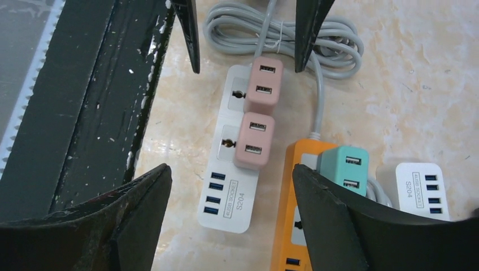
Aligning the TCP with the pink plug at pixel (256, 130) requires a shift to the right.
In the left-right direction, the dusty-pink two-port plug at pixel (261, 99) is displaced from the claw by 2.1 cm to the right.
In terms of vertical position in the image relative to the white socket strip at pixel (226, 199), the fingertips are further up.
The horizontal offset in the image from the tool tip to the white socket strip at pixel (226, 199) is 0.8 cm to the left.
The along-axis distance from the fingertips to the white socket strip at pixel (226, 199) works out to 1.9 cm.
